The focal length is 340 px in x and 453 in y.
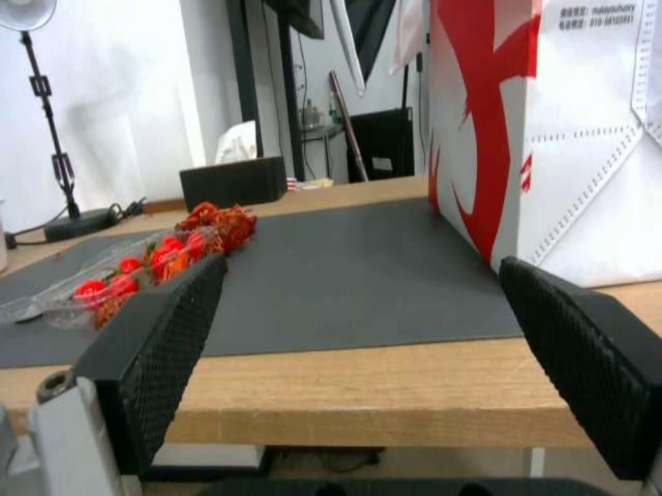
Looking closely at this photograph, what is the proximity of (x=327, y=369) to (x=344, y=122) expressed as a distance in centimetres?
259.3

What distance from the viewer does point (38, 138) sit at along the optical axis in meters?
0.96

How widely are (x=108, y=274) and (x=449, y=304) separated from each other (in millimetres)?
413

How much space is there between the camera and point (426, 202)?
23.08 inches

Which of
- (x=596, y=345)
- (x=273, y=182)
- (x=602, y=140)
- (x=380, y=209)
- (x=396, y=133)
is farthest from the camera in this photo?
(x=396, y=133)

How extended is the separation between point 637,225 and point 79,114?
118.7 cm

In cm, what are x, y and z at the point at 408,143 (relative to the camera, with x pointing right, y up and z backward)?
(59.9, 62.4, -267.4)

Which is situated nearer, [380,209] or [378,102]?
[380,209]

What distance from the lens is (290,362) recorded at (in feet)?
0.83

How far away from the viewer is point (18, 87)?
36.90 inches

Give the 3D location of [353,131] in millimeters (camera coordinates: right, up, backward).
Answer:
(164, 714, -2750)

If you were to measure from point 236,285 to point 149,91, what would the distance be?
701mm

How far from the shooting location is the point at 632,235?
266 millimetres

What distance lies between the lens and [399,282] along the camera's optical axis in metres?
0.34

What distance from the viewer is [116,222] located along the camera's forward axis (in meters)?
0.83

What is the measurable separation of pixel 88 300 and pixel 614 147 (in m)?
0.47

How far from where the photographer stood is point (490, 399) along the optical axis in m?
0.19

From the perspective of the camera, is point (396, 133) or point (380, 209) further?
point (396, 133)

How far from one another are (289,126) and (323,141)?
1.687 feet

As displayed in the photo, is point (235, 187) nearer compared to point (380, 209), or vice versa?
point (380, 209)

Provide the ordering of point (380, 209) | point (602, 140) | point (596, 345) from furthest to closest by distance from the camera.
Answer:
point (380, 209) → point (602, 140) → point (596, 345)

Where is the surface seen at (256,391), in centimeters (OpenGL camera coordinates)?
(-5.4, -7.5, -23.3)

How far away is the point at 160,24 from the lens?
32.95 inches
